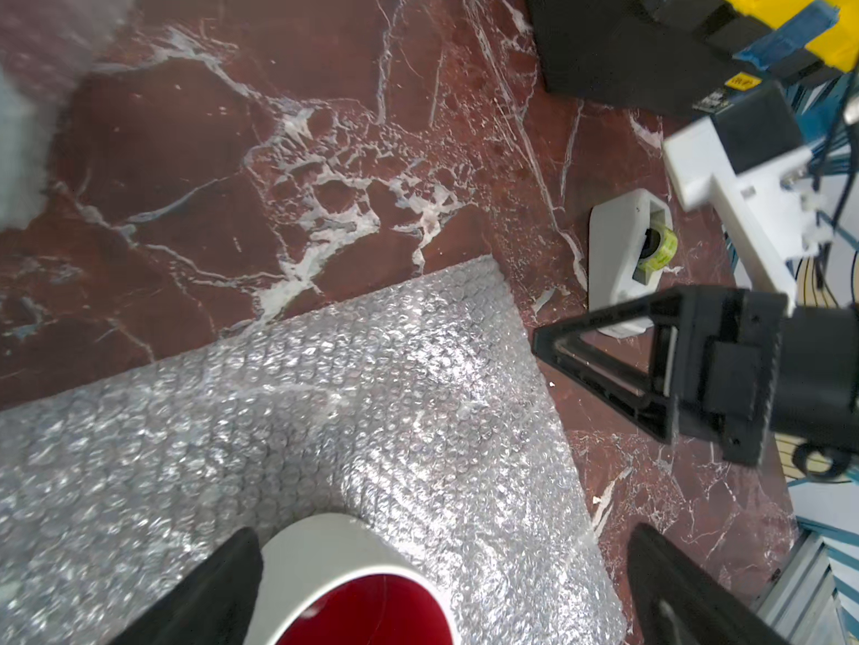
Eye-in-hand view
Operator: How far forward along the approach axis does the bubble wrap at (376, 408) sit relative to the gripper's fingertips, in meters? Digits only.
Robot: 0.124
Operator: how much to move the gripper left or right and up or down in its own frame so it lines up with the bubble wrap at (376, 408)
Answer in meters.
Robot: 0.041 left / 0.058 down
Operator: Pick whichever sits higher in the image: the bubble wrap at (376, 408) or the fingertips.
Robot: the bubble wrap at (376, 408)
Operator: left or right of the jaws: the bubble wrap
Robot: left
